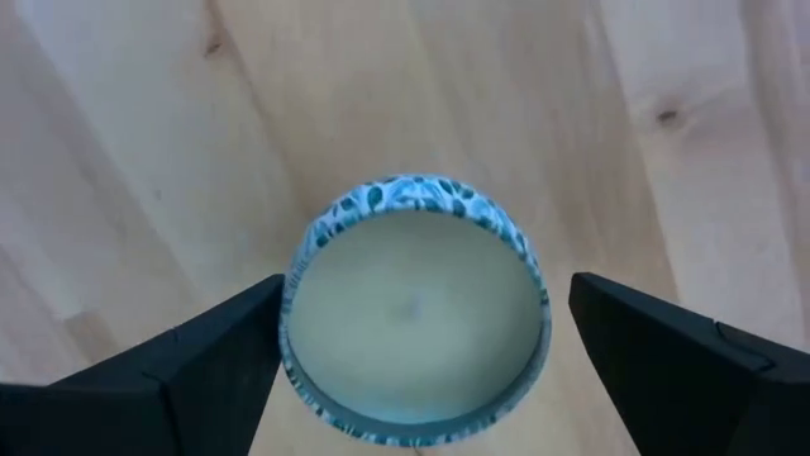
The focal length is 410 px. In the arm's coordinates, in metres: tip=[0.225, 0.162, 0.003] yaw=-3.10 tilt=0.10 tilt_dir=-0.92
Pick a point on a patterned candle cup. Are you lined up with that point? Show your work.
Patterned candle cup: pixel (414, 331)
Going straight down, the gripper lands at: (443, 297)
Offset right in the picture ≈ -0.007 m
Offset up in the picture ≈ -0.006 m
Picture right, in the arm's axes = (cos(yaw), sin(yaw)) = (cos(-3.10), sin(-3.10)) = (-0.999, -0.042)
Picture up, in the arm's axes = (-sin(yaw), cos(yaw)) = (0.042, -0.999)
Move = offset right · picture right + offset up · picture up = -0.007 · (-0.999, -0.042) + (-0.006) · (0.042, -0.999) = (0.007, 0.006) m
Target = tip + move = (0.225, 0.162) + (0.007, 0.006) = (0.232, 0.168) m
Length of the move = √(0.007² + 0.006²) = 0.009 m
Lined up (within 0.02 m)? 0.009 < 0.02, so yes
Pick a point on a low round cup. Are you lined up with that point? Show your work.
Low round cup: pixel (403, 191)
Going straight down, the gripper lands at: (443, 297)
Offset right in the picture ≈ -0.010 m
Offset up in the picture ≈ 0.031 m
Picture right, in the arm's axes = (cos(yaw), sin(yaw)) = (cos(-3.10), sin(-3.10)) = (-0.999, -0.042)
Picture up, in the arm's axes = (-sin(yaw), cos(yaw)) = (0.042, -0.999)
Move = offset right · picture right + offset up · picture up = -0.010 · (-0.999, -0.042) + 0.031 · (0.042, -0.999) = (0.011, -0.031) m
Target = tip + move = (0.225, 0.162) + (0.011, -0.031) = (0.236, 0.131) m
Length of the move = √(0.011² + (-0.031)²) = 0.033 m
Lined up (within 0.02 m)? 0.033 ≥ 0.02, so no
